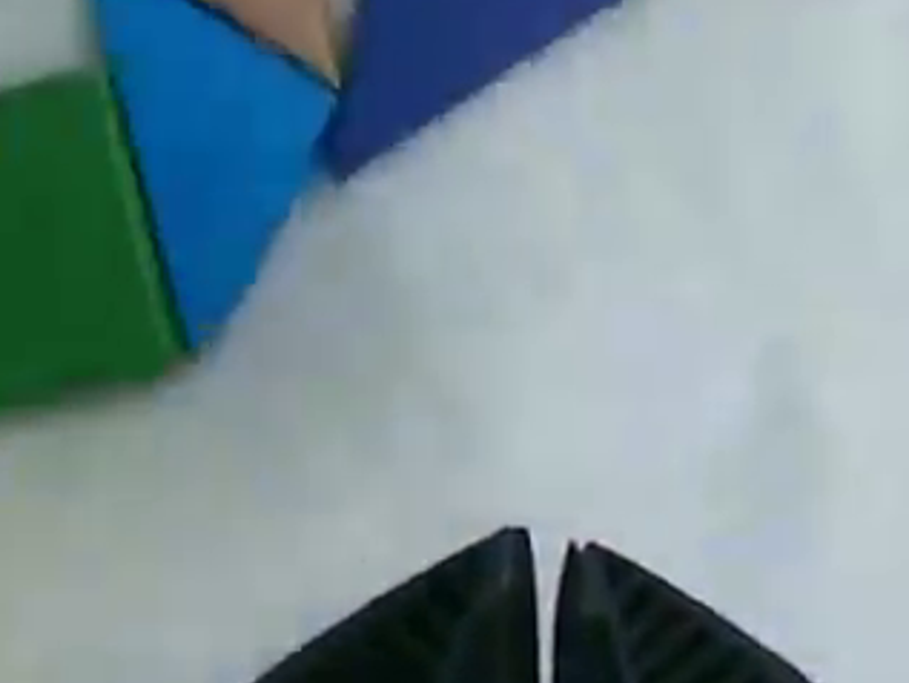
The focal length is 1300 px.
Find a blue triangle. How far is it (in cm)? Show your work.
Location: (222, 116)
Edge pixels: (133, 146), (332, 91)
Span in pixels = √((332 − 133)² + (146 − 91)²) = 206 px
Physical span ≈ 2.5 cm
Depth = focal length × physical span / span in pixels = 1300 × 2.5 / 206 = 15.8 cm
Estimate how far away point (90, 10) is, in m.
0.160
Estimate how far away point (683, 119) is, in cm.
15.7
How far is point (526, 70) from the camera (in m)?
0.157
